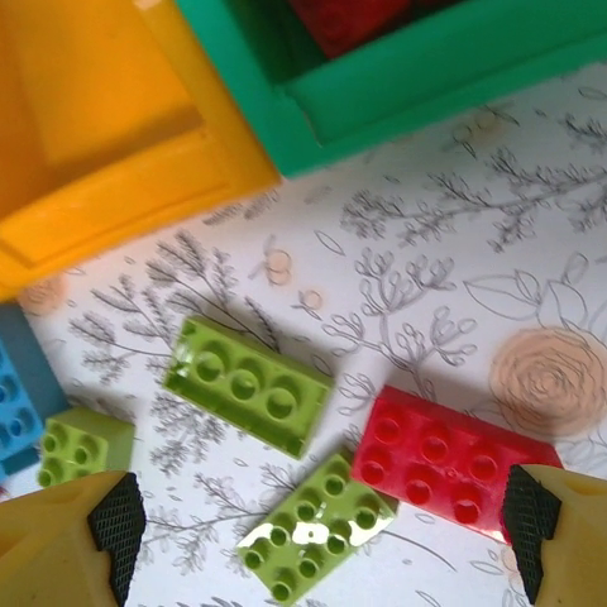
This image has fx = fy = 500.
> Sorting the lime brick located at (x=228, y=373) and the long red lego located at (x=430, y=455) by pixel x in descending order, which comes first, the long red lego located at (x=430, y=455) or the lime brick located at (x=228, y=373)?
the long red lego
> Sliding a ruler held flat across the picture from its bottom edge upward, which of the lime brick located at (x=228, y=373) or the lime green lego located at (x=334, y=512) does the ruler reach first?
the lime green lego
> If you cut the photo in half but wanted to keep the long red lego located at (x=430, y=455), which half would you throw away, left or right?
left
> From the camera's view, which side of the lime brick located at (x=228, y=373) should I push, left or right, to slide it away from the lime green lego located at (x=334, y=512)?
right
